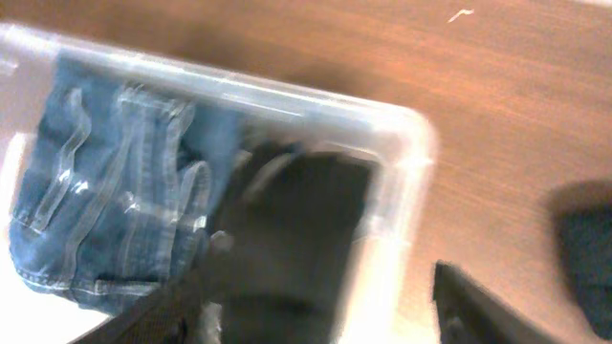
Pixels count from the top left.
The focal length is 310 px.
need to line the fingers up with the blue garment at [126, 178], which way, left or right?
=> left
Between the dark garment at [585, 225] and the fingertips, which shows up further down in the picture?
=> the fingertips
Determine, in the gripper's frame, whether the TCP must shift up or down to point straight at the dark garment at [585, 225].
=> down
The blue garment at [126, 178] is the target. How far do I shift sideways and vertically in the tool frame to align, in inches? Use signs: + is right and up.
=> -6.5, -2.1
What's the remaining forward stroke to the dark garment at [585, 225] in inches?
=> 7.2
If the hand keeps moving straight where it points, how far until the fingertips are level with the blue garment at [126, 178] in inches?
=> 7.2
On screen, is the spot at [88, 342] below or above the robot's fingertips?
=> below
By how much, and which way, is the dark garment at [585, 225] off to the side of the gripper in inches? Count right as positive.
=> 10.9
